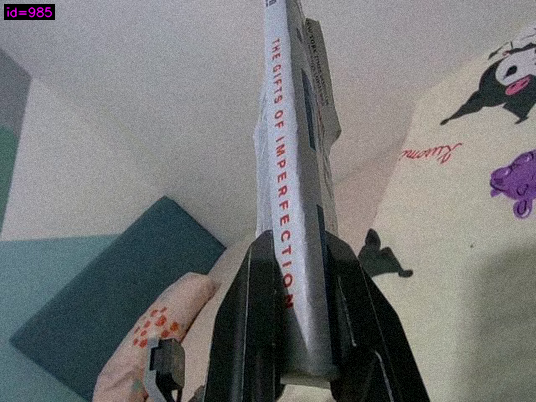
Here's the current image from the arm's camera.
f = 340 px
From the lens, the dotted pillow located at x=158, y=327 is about 1151 mm away.
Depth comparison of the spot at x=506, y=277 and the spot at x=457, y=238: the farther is the spot at x=457, y=238.
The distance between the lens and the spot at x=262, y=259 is 83 mm.
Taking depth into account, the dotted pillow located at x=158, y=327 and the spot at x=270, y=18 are 1200 mm apart.
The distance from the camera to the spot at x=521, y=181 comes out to 406 mm.
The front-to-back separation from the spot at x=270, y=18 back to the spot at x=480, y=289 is 189 mm.
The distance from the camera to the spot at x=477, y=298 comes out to 335 mm.
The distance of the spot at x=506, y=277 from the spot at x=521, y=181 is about 145 mm.
